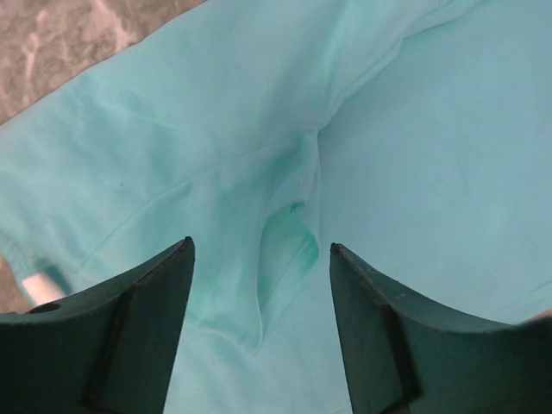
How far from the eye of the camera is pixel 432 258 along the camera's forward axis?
0.892 feet

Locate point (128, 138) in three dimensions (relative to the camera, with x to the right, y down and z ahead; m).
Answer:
(-0.096, -0.047, 0.221)

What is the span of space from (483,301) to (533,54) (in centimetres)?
19.9

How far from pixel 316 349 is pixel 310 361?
12 millimetres

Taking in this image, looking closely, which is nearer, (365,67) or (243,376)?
(365,67)

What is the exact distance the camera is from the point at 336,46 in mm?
228

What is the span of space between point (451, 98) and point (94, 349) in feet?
0.876

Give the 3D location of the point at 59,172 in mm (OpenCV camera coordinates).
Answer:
(-141, -24, 219)

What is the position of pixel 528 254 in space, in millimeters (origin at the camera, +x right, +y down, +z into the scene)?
(217, 39, 285)

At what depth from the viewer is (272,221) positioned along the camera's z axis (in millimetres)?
246

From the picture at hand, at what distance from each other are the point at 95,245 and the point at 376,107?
8.64 inches

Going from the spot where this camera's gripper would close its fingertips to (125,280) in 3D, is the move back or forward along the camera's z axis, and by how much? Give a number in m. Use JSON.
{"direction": "back", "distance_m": 0.051}

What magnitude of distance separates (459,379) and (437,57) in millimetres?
247

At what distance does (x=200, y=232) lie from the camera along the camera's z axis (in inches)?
9.46

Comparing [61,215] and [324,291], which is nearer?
[61,215]

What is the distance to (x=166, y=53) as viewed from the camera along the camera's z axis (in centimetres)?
21.5

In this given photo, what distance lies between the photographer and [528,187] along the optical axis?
27.2 cm

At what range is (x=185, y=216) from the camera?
0.237m

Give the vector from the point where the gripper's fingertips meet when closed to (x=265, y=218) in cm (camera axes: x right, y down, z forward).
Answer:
(-0.1, -1.1, 9.6)

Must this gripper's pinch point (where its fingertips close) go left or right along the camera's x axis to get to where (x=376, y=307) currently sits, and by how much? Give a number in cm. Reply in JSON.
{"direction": "right", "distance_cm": 3.1}

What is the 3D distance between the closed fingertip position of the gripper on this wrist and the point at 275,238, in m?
0.100

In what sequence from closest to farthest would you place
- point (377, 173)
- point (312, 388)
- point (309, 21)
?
point (309, 21)
point (377, 173)
point (312, 388)

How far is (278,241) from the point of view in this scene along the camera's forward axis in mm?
250

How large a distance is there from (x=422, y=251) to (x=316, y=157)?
0.117m

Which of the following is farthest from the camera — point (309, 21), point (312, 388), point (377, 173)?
point (312, 388)

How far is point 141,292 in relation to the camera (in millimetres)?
93

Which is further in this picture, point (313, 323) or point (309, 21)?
point (313, 323)
